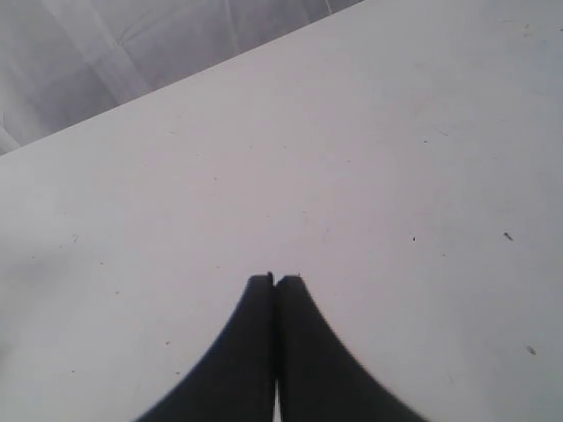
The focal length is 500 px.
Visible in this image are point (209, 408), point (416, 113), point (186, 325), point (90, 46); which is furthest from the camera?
point (90, 46)

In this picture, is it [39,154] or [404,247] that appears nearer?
[404,247]

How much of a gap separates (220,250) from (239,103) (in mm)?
245

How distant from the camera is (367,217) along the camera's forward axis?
34.7 cm

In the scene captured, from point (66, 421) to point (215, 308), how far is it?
0.109 metres

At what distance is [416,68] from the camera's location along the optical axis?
479mm

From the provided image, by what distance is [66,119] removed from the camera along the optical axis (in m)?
0.780

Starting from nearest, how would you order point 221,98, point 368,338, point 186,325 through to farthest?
1. point 368,338
2. point 186,325
3. point 221,98

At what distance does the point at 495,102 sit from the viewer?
0.391 m

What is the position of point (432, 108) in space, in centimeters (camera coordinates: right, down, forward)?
(12.6, -8.6, 41.7)

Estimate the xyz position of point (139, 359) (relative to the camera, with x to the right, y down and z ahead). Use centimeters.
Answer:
(-9.1, 9.5, 32.7)

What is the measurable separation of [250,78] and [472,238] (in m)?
0.396

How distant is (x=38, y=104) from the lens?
0.759m

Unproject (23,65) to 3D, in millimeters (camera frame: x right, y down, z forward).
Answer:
(-381, -215, 722)

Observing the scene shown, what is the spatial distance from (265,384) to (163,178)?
0.444 metres

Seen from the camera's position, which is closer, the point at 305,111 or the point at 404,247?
the point at 404,247

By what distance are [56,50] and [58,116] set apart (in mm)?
105

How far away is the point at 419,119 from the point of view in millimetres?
412

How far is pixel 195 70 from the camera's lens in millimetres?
773

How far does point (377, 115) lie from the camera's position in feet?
1.448

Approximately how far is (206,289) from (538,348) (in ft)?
0.671

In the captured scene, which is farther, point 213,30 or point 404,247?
point 213,30

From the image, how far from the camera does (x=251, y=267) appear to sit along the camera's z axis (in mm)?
353
